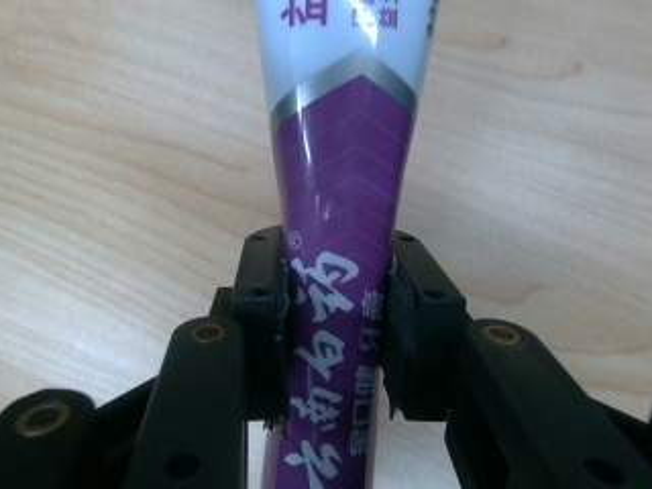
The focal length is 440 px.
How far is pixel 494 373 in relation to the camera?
6.4 centimetres

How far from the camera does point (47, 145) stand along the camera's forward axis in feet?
0.633

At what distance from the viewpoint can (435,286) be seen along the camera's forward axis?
0.079 m

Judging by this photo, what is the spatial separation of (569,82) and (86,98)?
216 millimetres

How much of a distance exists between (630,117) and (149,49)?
214 mm

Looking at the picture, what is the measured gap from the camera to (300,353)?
8.2 centimetres

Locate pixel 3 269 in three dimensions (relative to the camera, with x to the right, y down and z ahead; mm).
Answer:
(-146, 12, 186)

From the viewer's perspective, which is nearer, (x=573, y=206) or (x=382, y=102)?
(x=382, y=102)

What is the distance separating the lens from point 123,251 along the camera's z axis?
0.189m

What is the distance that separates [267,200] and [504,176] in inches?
4.00

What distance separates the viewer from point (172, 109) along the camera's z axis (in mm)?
196

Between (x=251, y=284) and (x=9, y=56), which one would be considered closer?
(x=251, y=284)

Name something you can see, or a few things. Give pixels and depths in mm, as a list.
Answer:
- tube [337, 253]: 76 mm

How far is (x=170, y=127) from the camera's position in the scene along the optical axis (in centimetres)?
19.5

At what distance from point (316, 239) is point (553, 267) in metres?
0.151

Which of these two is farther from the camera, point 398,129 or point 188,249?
point 188,249

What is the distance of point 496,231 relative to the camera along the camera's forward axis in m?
0.194

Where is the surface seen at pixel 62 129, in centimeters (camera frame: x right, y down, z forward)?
(-12.2, -5.4, 19.4)
